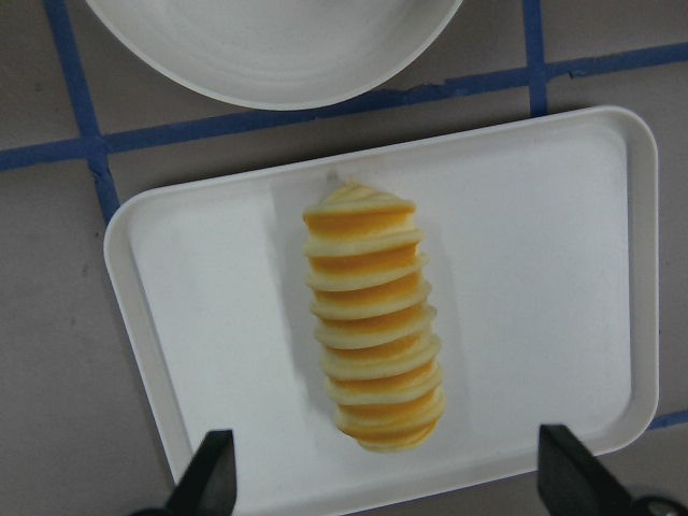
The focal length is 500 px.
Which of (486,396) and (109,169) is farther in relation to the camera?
(486,396)

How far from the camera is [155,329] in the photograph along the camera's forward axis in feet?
0.94

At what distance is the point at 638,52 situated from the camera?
0.27 meters

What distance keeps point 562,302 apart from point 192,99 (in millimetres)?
243

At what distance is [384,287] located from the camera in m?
0.25

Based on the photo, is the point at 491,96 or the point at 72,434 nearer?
the point at 491,96

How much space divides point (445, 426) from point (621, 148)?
0.649ft

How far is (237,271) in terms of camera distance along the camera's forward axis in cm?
28.1

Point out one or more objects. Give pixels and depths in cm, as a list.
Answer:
- bread (371, 332): 25.4 cm
- white tray (536, 269): 29.9 cm

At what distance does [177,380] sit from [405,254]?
0.15 metres

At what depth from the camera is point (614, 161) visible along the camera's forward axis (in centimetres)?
28.7

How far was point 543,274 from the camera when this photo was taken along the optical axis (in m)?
0.30

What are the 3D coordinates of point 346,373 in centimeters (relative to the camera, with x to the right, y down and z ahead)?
(0.0, 6.1, 26.2)

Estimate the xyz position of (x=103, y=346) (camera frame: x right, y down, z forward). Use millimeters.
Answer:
(-139, 51, 286)

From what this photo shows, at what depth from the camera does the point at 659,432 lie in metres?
0.34

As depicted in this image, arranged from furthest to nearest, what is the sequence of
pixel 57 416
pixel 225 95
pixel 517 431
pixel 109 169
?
pixel 517 431
pixel 57 416
pixel 109 169
pixel 225 95

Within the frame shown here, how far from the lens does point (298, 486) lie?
32.2 cm

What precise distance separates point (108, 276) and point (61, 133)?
0.257 feet
